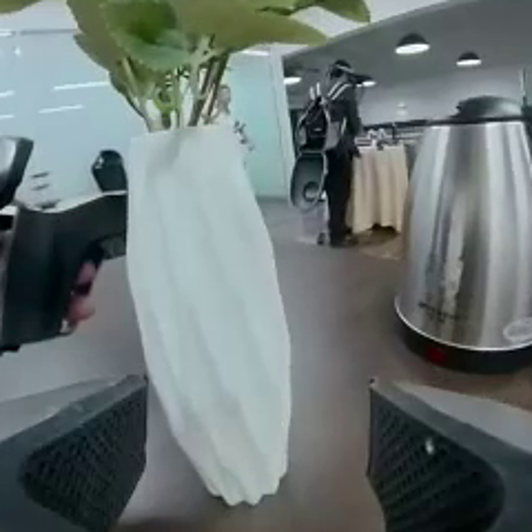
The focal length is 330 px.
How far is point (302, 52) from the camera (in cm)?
425.7
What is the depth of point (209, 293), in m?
0.127
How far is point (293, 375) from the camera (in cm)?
26.9
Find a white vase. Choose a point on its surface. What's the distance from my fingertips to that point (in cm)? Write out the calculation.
Where the fingertips would meet: at (230, 376), depth ≈ 10.7 cm
White vase: at (205, 289), depth ≈ 12.7 cm
Forward = object depth - fingertip depth = 12.7 - 10.7 = 2.0 cm
Right of the fingertips ≈ -1.1 cm
Down from the fingertips ≈ -2.6 cm
Total distance = √(forward² + right² + down²) = √(2.0² + (-1.1)² + (-2.6)²) = 3.5 cm
